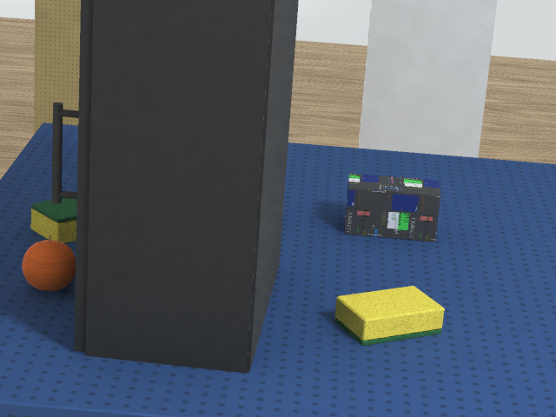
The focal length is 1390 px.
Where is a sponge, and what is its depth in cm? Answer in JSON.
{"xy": [388, 315], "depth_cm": 166.2}
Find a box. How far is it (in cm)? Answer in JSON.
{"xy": [392, 207], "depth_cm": 198.4}
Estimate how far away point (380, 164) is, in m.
2.319
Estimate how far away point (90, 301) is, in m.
1.562
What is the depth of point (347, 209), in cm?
198.9
